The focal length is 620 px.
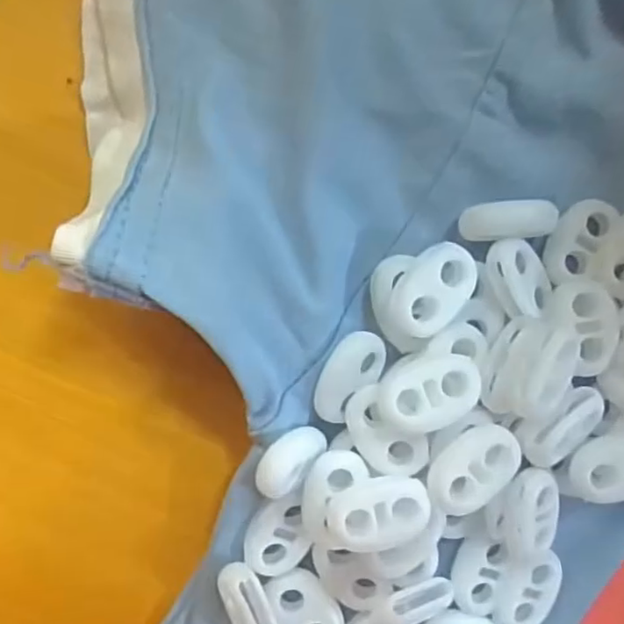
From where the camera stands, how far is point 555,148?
146mm

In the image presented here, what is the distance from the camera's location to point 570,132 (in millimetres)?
145

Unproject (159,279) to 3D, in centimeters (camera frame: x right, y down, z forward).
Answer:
(-2.8, -0.6, 11.9)

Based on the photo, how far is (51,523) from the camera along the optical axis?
15.4 cm

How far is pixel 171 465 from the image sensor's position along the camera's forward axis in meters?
0.15

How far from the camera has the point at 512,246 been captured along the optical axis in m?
0.14

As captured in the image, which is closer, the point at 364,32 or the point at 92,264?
the point at 92,264

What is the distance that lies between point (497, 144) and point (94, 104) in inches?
3.60

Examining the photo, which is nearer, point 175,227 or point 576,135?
point 175,227

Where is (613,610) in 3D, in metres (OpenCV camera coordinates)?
(0.078, 0.077, 0.149)

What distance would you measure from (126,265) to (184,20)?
0.199 ft

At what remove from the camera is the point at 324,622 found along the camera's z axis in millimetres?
145

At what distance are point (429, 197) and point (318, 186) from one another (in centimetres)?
2.6

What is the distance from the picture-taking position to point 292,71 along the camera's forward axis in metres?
0.14

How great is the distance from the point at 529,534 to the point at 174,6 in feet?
0.46

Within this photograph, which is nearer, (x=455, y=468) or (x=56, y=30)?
(x=455, y=468)

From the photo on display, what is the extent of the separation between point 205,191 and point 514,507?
0.316 feet

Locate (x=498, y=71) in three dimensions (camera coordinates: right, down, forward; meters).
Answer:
(0.043, -0.055, 0.144)

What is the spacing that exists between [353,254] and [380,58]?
1.73 inches

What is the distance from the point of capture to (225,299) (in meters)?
0.13

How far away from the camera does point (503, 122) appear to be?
0.14m
